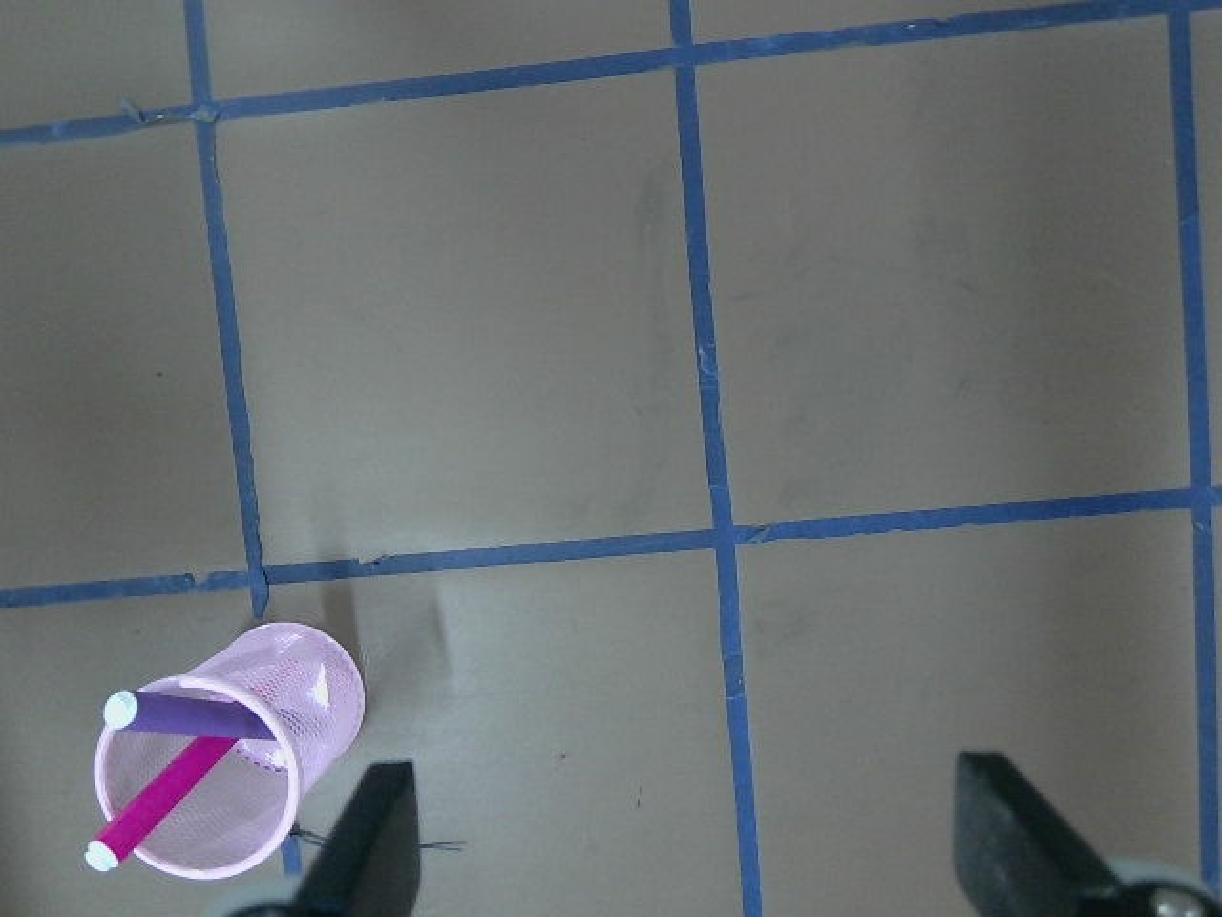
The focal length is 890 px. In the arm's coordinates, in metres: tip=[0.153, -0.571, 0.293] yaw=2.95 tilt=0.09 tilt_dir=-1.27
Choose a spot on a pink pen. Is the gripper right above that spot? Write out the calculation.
Pink pen: pixel (201, 755)
Going straight down, the gripper lands at: (669, 559)
Offset right in the picture ≈ -0.212 m
Offset up in the picture ≈ -0.075 m
Picture right, in the arm's axes = (cos(yaw), sin(yaw)) = (cos(2.95), sin(2.95)) = (-0.982, 0.190)
Picture up, in the arm's axes = (-sin(yaw), cos(yaw)) = (-0.190, -0.982)
Move = offset right × picture right + offset up × picture up = -0.212 × (-0.982, 0.190) + (-0.075) × (-0.190, -0.982) = (0.222, 0.033) m
Goal = tip + move = (0.153, -0.571) + (0.222, 0.033) = (0.375, -0.538) m
Distance to move = √(0.222² + 0.033²) = 0.224 m
Lined up (within 0.02 m)? 0.224 ≥ 0.02, so no
